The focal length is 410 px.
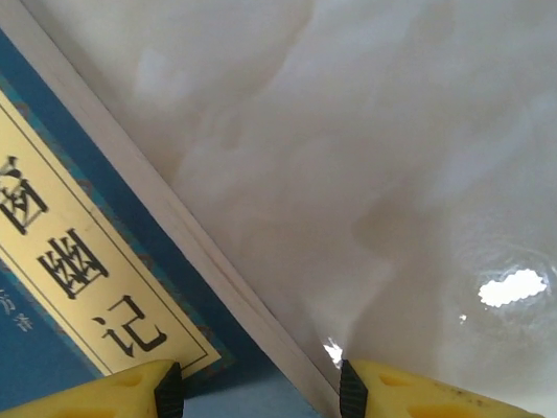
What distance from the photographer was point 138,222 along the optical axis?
8.9cm

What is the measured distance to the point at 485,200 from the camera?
0.08 meters

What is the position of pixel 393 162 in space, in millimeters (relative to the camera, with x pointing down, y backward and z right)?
(-9, -84, 23)

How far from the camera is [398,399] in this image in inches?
2.78

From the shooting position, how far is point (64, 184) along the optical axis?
88 mm

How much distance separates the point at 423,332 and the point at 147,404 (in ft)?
0.20

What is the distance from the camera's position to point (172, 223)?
0.09 metres

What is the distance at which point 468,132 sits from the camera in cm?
8.1

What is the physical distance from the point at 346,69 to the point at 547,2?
0.115 feet

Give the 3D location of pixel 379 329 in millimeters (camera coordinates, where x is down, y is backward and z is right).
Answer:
(28, -94, 23)

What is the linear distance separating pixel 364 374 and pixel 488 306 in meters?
0.03

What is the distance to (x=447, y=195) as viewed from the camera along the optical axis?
8.4cm

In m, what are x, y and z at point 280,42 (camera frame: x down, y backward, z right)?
(-0.033, -0.082, 0.000)

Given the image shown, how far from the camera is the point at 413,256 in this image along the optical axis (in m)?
0.09

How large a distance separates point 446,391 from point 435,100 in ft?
0.18

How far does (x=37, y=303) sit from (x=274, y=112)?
2.82 inches

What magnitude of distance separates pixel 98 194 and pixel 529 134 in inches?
3.44

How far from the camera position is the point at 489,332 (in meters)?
0.09
